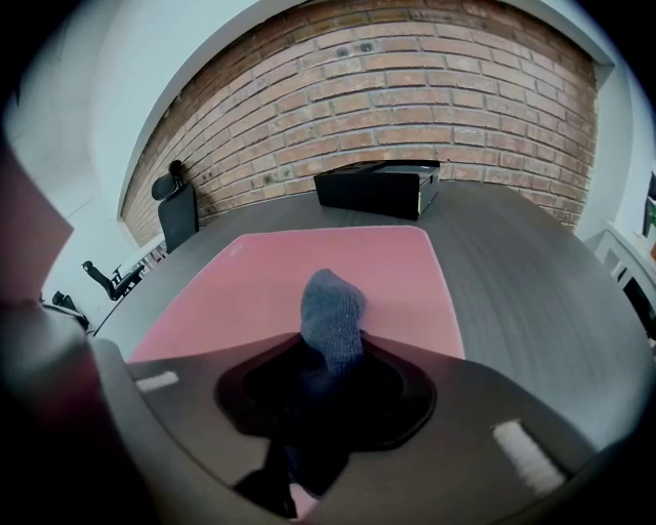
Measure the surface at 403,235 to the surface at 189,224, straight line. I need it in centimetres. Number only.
94.8

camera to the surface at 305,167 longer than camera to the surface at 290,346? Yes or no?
yes

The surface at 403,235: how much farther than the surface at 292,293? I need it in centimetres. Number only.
4.5

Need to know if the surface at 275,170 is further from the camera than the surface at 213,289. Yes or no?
yes

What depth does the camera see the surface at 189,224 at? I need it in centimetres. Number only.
64.1

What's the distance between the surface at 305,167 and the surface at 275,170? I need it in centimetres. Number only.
13.3

